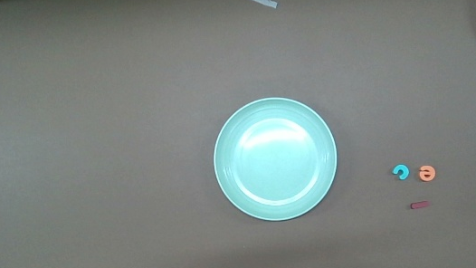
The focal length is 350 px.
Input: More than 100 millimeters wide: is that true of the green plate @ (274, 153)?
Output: Yes
